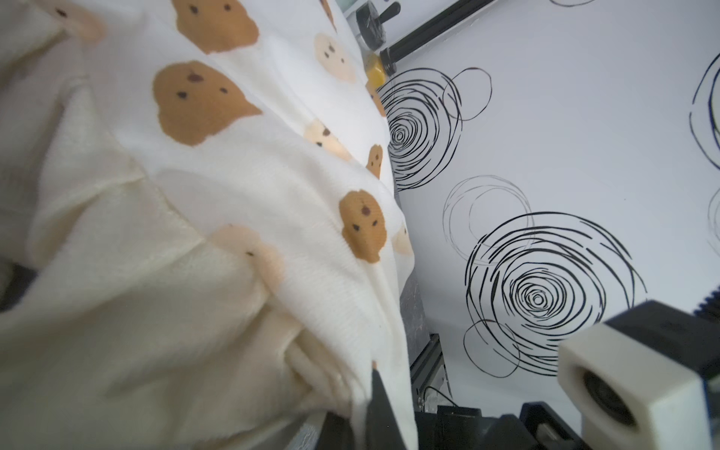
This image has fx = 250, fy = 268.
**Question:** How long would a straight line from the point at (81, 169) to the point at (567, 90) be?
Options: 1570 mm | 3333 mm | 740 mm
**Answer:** 740 mm

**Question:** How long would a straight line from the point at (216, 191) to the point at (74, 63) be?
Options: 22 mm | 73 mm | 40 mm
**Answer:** 73 mm

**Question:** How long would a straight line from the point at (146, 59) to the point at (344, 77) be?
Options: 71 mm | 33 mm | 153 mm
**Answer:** 153 mm

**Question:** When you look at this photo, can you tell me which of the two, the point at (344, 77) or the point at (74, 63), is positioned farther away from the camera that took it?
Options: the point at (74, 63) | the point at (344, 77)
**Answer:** the point at (344, 77)

